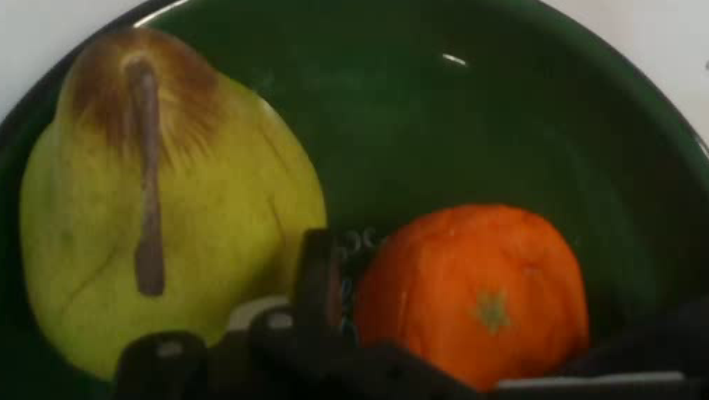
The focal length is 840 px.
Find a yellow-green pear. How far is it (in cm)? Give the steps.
Position in the image: (168, 200)
Edges: (82, 369), (232, 80)
Apparent size = √((232 - 82)² + (369 - 80)²) = 326 px
Real size ≈ 7.2 cm
Distance = focal length × real size / apparent size = 840 × 7.2 / 326 = 18.6 cm
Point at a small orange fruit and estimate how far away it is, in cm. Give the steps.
Position in the image: (475, 294)
Edges: (356, 326), (581, 270)
Apparent size = √((581 - 356)² + (326 - 270)²) = 232 px
Real size ≈ 6.0 cm
Distance = focal length × real size / apparent size = 840 × 6.0 / 232 = 21.7 cm
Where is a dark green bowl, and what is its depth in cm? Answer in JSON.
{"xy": [533, 87], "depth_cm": 27.1}
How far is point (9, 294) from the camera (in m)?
0.219
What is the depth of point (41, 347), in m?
0.221
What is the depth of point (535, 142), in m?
0.270
